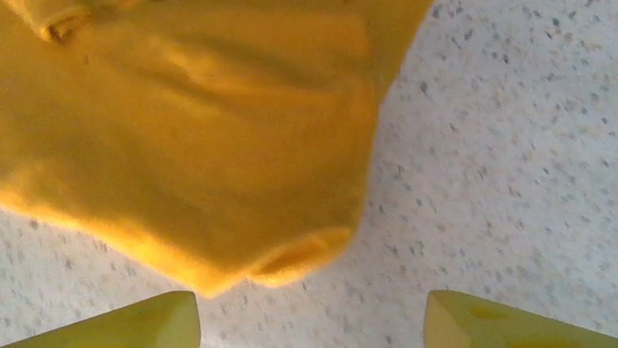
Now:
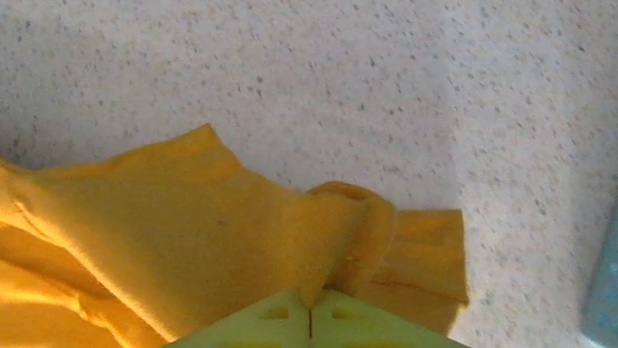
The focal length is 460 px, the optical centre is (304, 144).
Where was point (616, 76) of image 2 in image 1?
out of view
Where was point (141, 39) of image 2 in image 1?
out of view
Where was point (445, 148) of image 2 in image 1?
out of view
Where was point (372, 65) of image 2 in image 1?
out of view
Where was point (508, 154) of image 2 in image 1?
out of view
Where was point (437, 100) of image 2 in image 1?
out of view
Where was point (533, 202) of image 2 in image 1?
out of view
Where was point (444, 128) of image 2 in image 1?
out of view
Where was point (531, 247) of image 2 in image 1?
out of view
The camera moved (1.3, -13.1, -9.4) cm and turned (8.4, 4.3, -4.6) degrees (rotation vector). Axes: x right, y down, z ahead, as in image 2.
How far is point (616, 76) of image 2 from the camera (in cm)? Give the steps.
In image 1: out of view, so can't triangulate
Depth ≈ 31.2 cm
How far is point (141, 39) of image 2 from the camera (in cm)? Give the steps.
In image 1: out of view, so can't triangulate
Depth ≈ 31.8 cm
